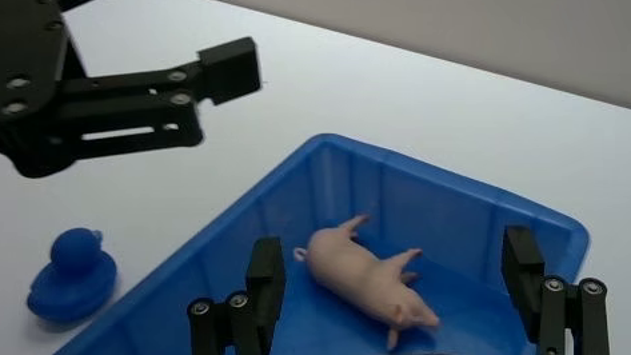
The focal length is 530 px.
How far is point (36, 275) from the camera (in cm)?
31.6
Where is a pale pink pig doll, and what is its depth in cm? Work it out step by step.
Position in the image: (368, 279)
Edges: (328, 228), (435, 327)
Size in pixels = √((435 - 328)² + (327 - 228)²) = 146 px
Physical size ≈ 8.6 cm
Depth = focal length · physical size / size in pixels = 530 · 8.6 / 146 = 31.2 cm
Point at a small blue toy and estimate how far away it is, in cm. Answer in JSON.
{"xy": [75, 276], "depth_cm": 30.7}
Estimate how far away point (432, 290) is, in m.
0.327
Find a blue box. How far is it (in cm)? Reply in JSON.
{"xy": [447, 179], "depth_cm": 31.1}
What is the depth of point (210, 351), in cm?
13.7
